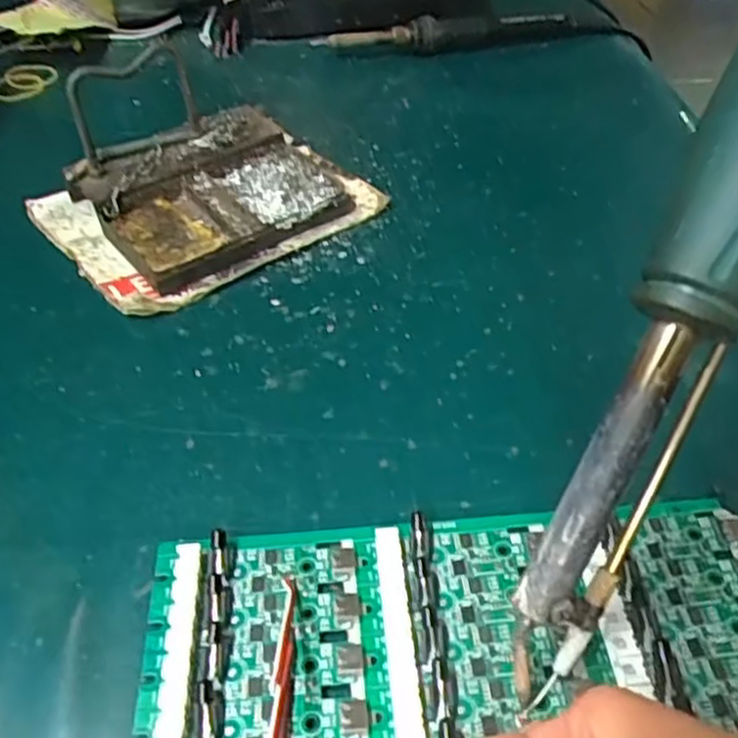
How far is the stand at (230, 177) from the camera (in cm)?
36.3
